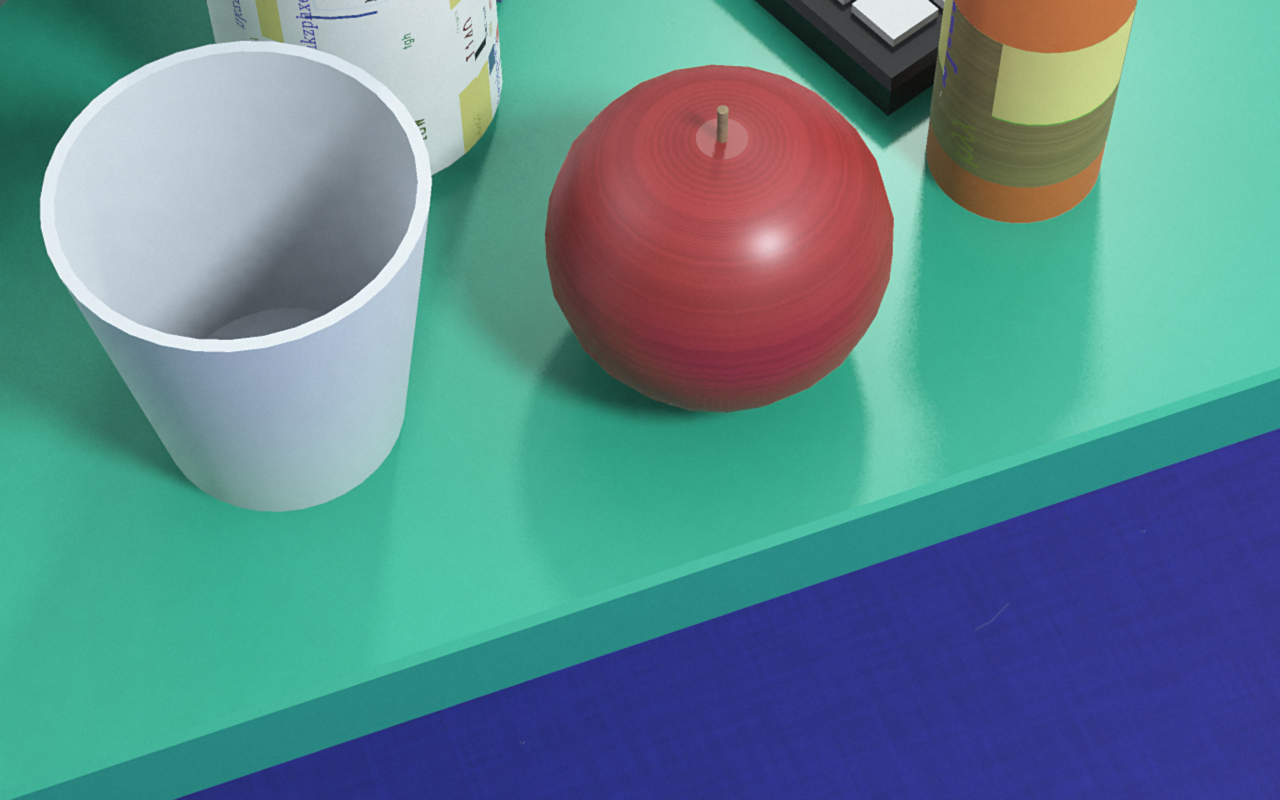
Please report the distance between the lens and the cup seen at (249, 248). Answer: 65.1 centimetres
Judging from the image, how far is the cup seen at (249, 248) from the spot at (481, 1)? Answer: 8.3 centimetres
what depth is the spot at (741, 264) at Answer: 59.7 centimetres
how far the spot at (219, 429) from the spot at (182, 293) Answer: 6.2 centimetres
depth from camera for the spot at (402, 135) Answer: 59.5 centimetres
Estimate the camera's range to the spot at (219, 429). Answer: 59.9 centimetres
